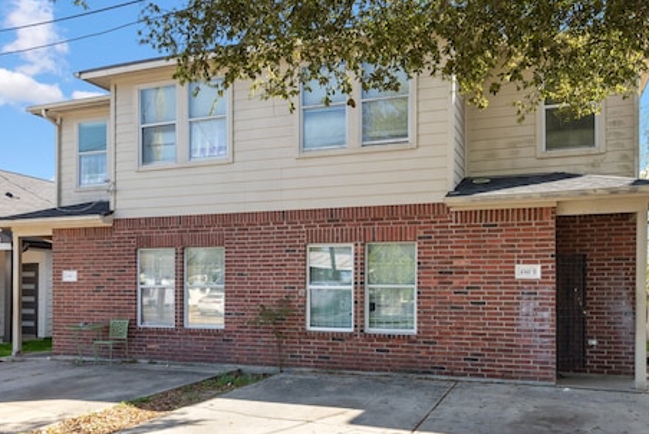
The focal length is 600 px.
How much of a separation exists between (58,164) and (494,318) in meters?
9.66

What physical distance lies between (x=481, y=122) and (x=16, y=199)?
15455 mm

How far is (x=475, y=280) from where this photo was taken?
9222 mm

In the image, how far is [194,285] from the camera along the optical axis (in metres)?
11.1

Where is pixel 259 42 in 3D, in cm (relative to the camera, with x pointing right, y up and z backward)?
(-81, 217, -744)

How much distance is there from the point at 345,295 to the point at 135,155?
4.99m

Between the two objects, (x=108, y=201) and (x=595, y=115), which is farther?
(x=108, y=201)

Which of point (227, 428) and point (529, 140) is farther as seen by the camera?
point (529, 140)

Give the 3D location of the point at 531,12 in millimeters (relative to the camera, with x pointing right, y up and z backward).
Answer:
(2586, 2551, -7505)

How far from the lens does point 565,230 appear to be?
10.0 m

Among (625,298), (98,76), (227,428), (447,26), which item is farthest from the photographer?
(98,76)

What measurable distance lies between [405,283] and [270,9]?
4.80 meters

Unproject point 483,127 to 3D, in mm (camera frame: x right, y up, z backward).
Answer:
(2766, 1564, -10463)

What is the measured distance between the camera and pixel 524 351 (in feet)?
29.1

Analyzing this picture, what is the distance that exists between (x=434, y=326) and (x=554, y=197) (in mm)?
2674

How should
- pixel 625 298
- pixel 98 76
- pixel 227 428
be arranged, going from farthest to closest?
pixel 98 76 → pixel 625 298 → pixel 227 428

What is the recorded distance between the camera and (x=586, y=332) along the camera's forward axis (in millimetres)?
9799

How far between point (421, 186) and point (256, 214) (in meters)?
2.99

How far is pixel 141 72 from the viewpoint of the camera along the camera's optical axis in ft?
37.1

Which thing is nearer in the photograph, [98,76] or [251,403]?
[251,403]

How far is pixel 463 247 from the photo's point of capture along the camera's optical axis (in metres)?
9.31

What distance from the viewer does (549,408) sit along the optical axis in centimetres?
736

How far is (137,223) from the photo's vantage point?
11496 millimetres
